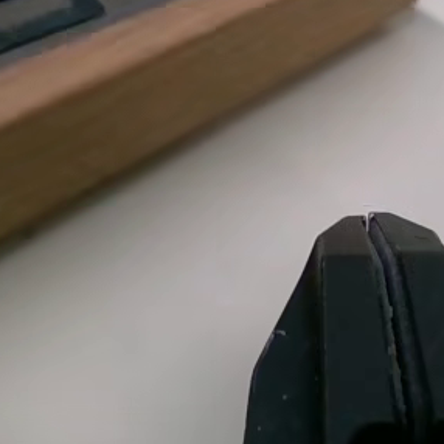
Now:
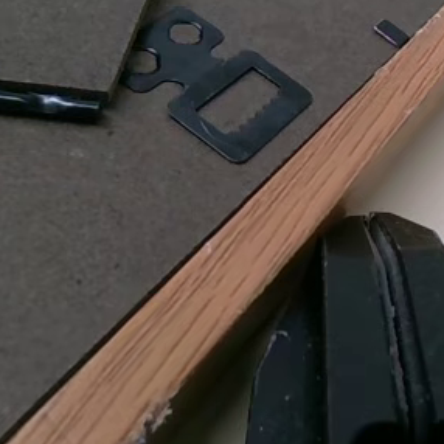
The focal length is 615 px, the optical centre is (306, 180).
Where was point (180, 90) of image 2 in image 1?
out of view
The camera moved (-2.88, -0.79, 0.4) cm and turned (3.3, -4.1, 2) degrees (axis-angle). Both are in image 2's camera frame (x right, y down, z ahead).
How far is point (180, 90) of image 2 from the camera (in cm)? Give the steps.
Same point in image 1: out of view, so can't triangulate
Estimated depth: about 9.8 cm
